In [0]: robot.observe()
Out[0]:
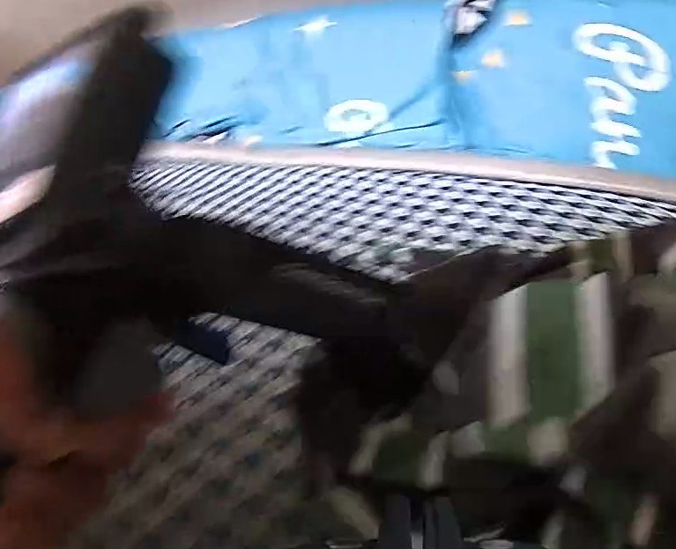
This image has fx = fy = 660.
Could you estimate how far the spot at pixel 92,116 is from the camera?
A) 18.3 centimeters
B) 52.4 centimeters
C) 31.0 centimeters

A

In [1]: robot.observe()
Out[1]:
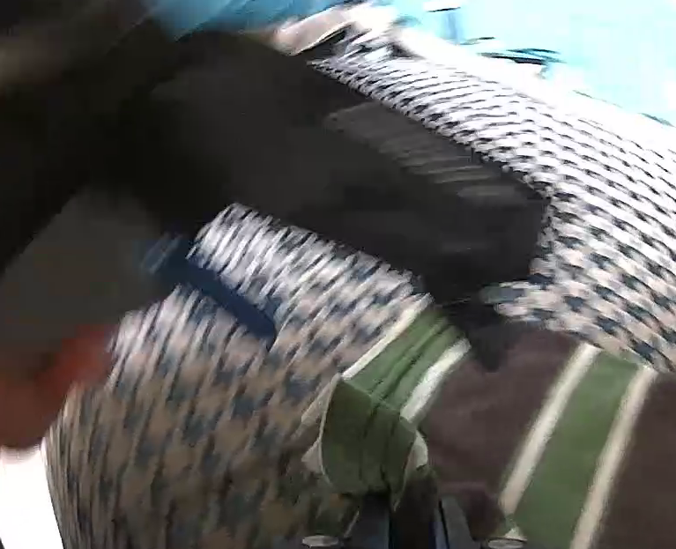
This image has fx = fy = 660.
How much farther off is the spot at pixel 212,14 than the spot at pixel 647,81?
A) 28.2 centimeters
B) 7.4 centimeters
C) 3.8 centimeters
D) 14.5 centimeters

A

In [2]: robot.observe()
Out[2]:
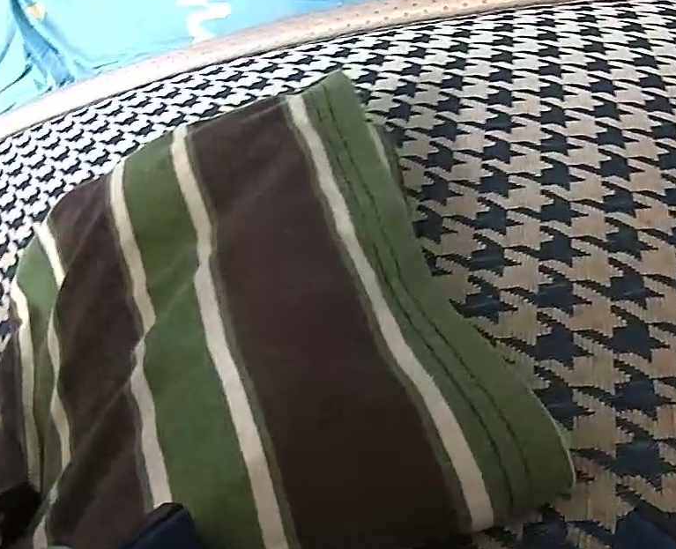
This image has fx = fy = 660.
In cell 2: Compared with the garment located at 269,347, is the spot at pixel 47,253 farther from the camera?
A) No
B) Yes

B

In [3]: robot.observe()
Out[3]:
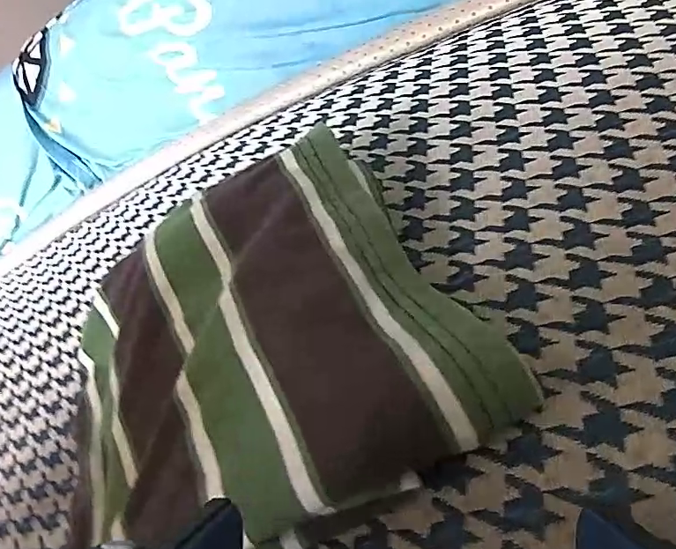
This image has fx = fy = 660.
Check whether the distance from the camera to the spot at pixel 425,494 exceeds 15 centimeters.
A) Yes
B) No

A

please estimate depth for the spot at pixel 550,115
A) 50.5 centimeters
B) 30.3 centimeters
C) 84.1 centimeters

B

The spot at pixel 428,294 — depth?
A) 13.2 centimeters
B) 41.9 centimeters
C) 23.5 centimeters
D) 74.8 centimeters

C

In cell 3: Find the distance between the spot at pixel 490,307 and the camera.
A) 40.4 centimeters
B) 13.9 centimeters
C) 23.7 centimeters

C

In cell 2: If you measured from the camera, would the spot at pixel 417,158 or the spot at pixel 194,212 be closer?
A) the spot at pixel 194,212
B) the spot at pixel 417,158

A

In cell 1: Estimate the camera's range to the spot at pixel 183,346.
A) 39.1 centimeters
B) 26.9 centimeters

B

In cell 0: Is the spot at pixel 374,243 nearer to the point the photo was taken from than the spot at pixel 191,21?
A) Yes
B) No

A

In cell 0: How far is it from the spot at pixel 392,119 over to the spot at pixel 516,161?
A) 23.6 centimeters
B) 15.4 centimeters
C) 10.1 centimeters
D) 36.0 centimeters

B

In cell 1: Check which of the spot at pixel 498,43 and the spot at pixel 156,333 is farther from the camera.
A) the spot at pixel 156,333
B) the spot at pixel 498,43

B

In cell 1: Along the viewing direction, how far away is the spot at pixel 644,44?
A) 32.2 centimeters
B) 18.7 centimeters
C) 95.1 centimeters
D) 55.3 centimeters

D

